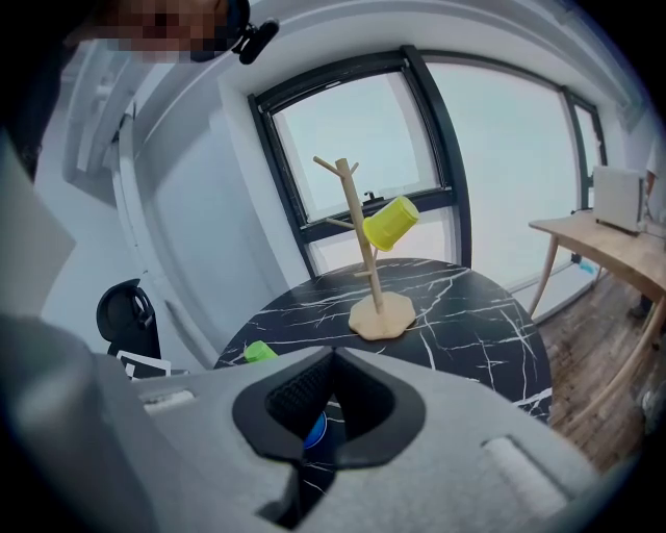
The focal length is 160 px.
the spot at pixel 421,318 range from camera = 31.0 cm
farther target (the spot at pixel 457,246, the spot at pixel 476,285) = the spot at pixel 457,246
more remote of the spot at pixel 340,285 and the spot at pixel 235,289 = the spot at pixel 235,289
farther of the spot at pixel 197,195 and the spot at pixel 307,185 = the spot at pixel 307,185
